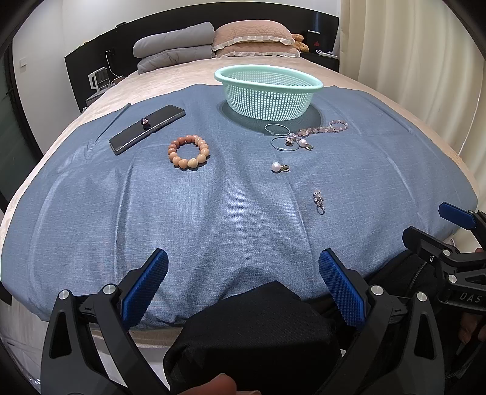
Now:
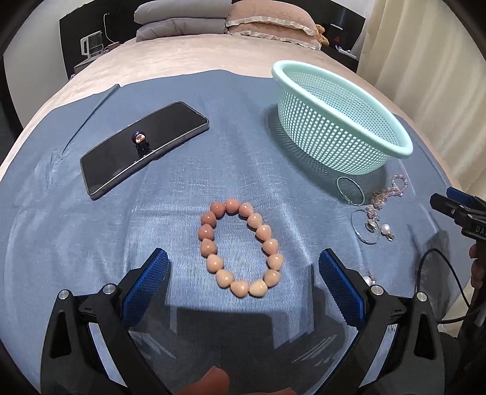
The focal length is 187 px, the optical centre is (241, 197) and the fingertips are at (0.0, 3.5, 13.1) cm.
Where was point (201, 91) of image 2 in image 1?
[183, 98]
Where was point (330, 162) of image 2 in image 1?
[263, 116]
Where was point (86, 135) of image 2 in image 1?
[111, 131]
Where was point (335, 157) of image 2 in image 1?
[265, 111]
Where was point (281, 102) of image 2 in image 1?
[224, 92]
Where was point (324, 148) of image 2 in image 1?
[256, 108]
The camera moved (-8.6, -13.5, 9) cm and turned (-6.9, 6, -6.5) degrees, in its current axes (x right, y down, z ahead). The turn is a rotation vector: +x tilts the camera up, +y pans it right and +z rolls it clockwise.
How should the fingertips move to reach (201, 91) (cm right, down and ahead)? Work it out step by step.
In image 1: (183, 98)
Lens distortion: too large to triangulate
Estimated depth ≈ 26.3 cm
Right of the camera ≈ -6.6 cm
Down from the camera ≈ -17.2 cm
From the fingertips = (right, down, depth) - fingertips = (-6.6, -17.2, 26.3) - (0.0, 3.5, 13.1) = (-6.6, -20.7, 13.2) cm
If I closed now, would that point be between the fingertips? no
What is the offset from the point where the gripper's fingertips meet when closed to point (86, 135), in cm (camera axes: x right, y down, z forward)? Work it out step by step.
In image 1: (111, 131)
Lens distortion: too large to triangulate
Estimated depth ≈ 19.3 cm
Right of the camera ≈ -22.9 cm
Down from the camera ≈ -9.2 cm
From the fingertips = (right, down, depth) - fingertips = (-22.9, -9.2, 19.3) - (0.0, 3.5, 13.1) = (-22.9, -12.7, 6.2) cm
If I closed now, would that point be between the fingertips? no
